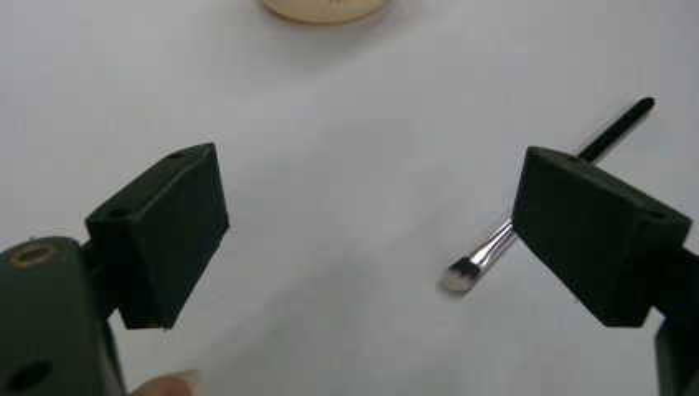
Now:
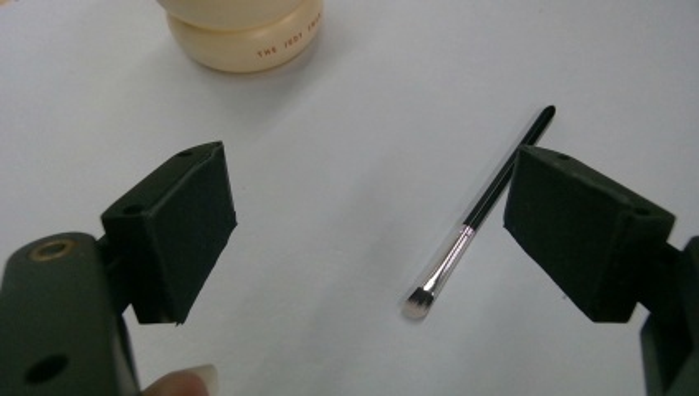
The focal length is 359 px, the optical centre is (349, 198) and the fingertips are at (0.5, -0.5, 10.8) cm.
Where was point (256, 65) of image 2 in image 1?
[325, 13]
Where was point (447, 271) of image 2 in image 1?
[502, 244]
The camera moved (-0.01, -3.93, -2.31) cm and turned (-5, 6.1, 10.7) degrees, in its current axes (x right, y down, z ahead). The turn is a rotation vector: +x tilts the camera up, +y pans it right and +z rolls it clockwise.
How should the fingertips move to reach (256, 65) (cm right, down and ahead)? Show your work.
Match in image 1: (325, 13)
Lens distortion: small
Corrected for the turn = (325, 13) rotated by (5, -6.1, -10.7) degrees = (245, -20)
Shift in y = -20 - 65 = -85 px
Pixels from centre = -20 - 198 = -218 px
Depth = (focal length * move down - pixels from centre * move ahead) / shift = (359 * (-3.93) - (-218) * (-2.31)) / (-85) = (-1410.87 - 503.58) / (-85) = -1914.45 / (-85) = 22.5 cm
Right of the camera = (x - centre x) * depth / focal length = (256 - 349) * 22.5 / 359 = -5.8 cm
Down from the camera = (y - centre y) * depth / focal length = (65 - 198) * 22.5 / 359 = -8.3 cm
From the fingertips = (right, down, depth) - fingertips = (-5.8, -8.3, 22.5) - (0.5, -0.5, 10.8) = (-6.3, -7.8, 11.7) cm
Would closing now pinch that exact spot? no
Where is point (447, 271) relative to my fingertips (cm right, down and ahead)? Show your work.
Match in image 1: (502, 244)
Lens distortion: small
Corrected for the turn = (502, 244) rotated by (5, -6.1, -10.7) degrees = (461, 187)
Shift in y = 187 - 271 = -84 px
Pixels from centre = 187 - 198 = -11 px
Depth = (focal length * move down - pixels from centre * move ahead) / shift = (359 * (-3.93) - (-11) * (-2.31)) / (-84) = (-1410.87 - 25.41) / (-84) = -1436.28 / (-84) = 17.1 cm
Right of the camera = (x - centre x) * depth / focal length = (447 - 349) * 17.1 / 359 = 4.7 cm
Down from the camera = (y - centre y) * depth / focal length = (271 - 198) * 17.1 / 359 = 3.5 cm
From the fingertips = (right, down, depth) - fingertips = (4.7, 3.5, 17.1) - (0.5, -0.5, 10.8) = (4.2, 4.0, 6.3) cm
Would closing now pinch that exact spot? no
